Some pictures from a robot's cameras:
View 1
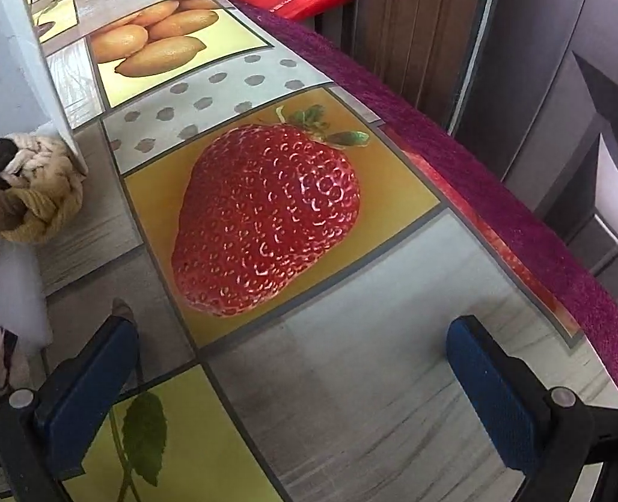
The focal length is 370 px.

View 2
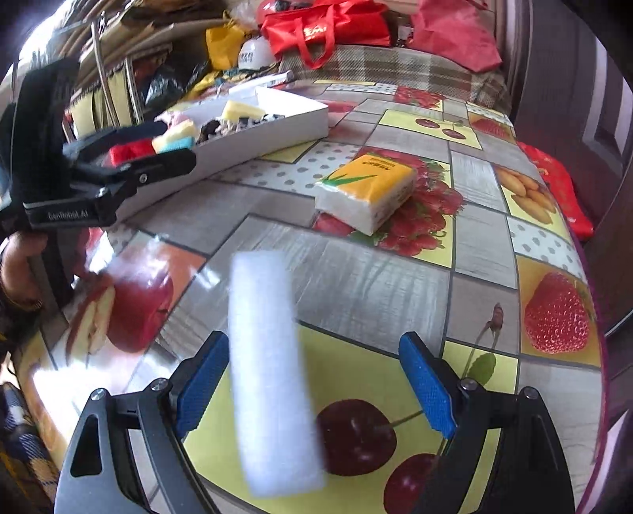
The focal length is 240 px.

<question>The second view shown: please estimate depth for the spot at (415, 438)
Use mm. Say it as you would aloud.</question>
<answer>Eighty-seven millimetres.</answer>
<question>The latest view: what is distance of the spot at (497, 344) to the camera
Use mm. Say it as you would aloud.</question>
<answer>One hundred nine millimetres.</answer>
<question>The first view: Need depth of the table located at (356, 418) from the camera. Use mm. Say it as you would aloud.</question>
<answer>One hundred one millimetres.</answer>
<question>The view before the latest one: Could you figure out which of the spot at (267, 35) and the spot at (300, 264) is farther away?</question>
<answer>The spot at (267, 35).</answer>
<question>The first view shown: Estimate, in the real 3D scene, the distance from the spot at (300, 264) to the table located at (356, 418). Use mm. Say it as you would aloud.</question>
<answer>Fifty-three millimetres.</answer>
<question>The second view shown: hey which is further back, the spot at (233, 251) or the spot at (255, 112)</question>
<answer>The spot at (255, 112).</answer>
